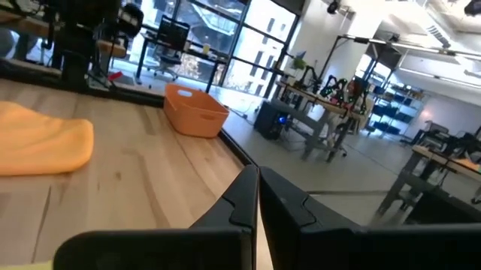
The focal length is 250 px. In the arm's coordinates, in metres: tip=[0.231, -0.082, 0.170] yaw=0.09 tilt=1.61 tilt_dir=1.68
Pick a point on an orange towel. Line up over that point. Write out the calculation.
Orange towel: at (46, 142)
Where the gripper would land: below the image
Gap right in the image ≈ -0.267 m
Gap up in the image ≈ 0.259 m
Image right, in the arm's axes = (cos(yaw), sin(yaw)) = (cos(0.09), sin(0.09)) = (0.996, 0.090)
Image up, in the arm's axes = (-sin(yaw), cos(yaw)) = (-0.090, 0.996)
Move = gap right × image right + gap up × image up = -0.267 × (0.996, 0.090) + 0.259 × (-0.090, 0.996) = (-0.289, 0.234) m
Goal = tip + move = (0.231, -0.082) + (-0.289, 0.234) = (-0.058, 0.152) m
Length of the move = √((-0.289)² + 0.234²) = 0.372 m
Lined up to begin with (within 0.02 m)? 0.372 ≥ 0.02, so no
